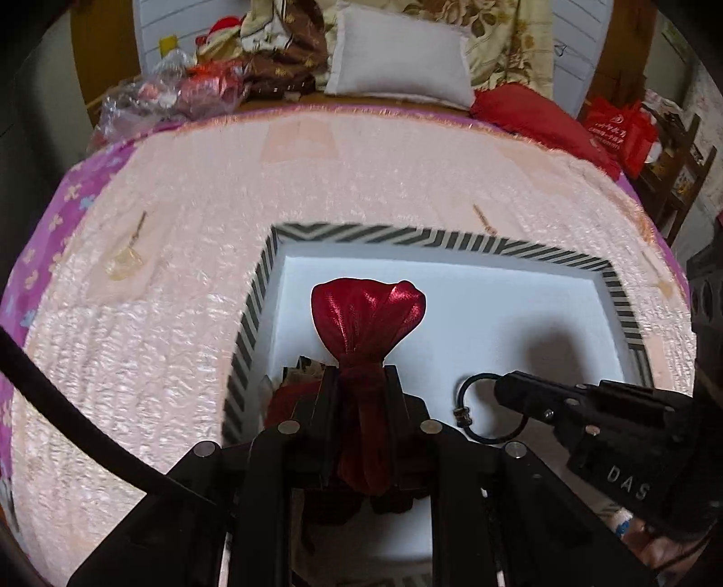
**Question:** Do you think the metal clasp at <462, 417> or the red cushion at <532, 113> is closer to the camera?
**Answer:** the metal clasp

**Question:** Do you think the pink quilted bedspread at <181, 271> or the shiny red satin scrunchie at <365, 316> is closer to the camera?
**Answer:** the shiny red satin scrunchie

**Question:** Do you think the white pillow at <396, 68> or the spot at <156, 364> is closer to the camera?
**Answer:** the spot at <156, 364>

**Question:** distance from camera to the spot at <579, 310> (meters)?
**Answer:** roughly 0.21 meters

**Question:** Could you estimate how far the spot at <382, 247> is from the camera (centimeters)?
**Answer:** roughly 21 centimeters

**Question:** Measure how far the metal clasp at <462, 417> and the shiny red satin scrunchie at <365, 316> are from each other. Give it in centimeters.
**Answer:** roughly 10 centimeters

